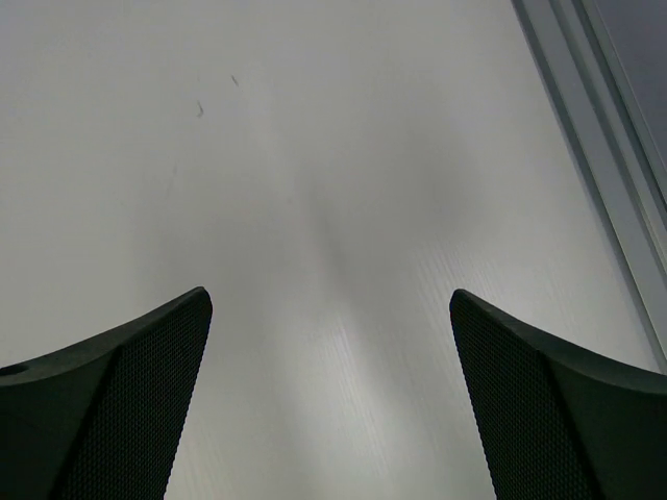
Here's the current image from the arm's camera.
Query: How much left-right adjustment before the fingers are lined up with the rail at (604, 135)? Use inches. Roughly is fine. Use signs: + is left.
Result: -9
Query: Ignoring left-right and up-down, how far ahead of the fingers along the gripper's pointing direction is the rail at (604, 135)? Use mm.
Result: 211
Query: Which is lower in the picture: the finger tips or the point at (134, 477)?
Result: the point at (134, 477)
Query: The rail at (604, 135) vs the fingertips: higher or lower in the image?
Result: higher
